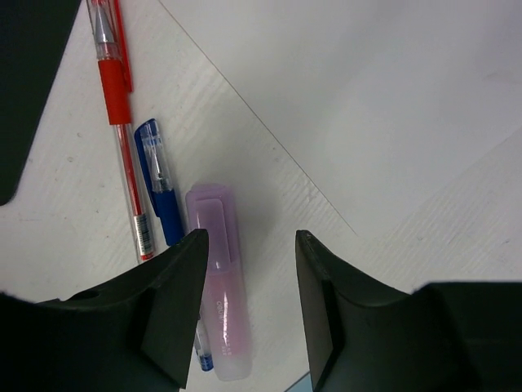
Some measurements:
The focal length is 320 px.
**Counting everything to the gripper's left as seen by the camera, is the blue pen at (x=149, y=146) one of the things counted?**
Yes.

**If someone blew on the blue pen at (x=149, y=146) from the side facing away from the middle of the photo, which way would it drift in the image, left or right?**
Right.

